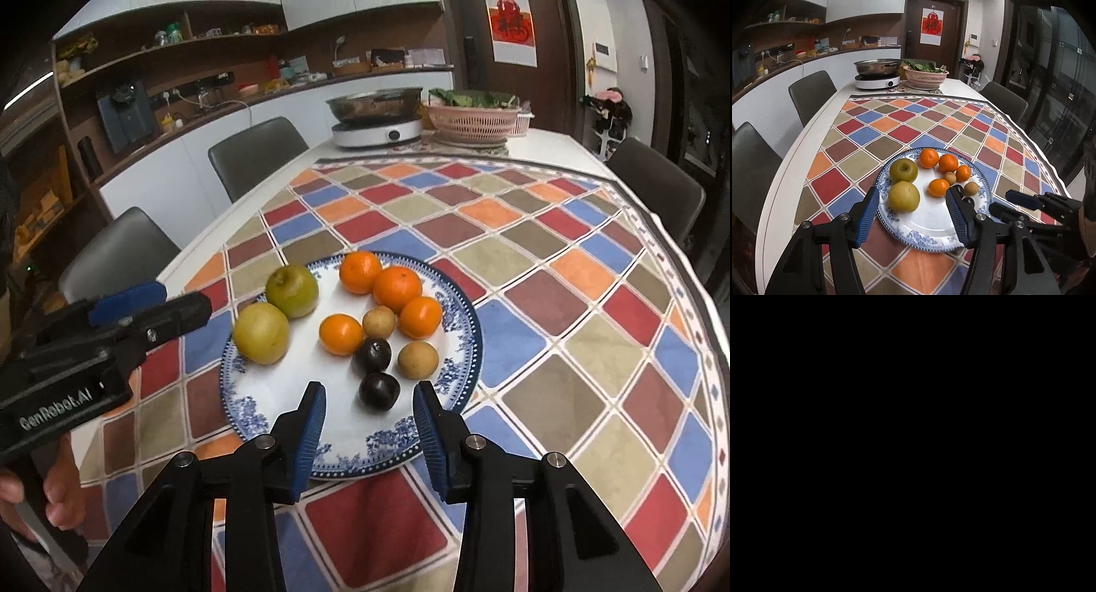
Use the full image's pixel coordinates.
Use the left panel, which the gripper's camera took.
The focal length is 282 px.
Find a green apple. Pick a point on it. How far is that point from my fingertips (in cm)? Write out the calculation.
Where the fingertips would meet: pixel (371, 391), depth: about 12.9 cm
Green apple: pixel (292, 290), depth: about 23.0 cm
Ahead = object depth - fingertip depth = 23.0 - 12.9 = 10.1 cm
Right of the fingertips: about -6.6 cm
Down from the fingertips: about -5.6 cm
Straight-line distance = sqrt(ahead^2 + right^2 + down^2) = sqrt(10.1^2 + (-6.6)^2 + (-5.6)^2) = 13.3 cm
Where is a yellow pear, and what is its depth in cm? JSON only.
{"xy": [261, 331], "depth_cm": 20.0}
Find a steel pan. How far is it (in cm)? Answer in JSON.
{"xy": [376, 115], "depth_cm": 56.0}
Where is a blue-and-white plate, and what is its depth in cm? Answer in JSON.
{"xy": [396, 447], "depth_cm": 15.6}
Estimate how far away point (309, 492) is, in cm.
15.3
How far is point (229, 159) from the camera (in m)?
0.671
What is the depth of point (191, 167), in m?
0.819
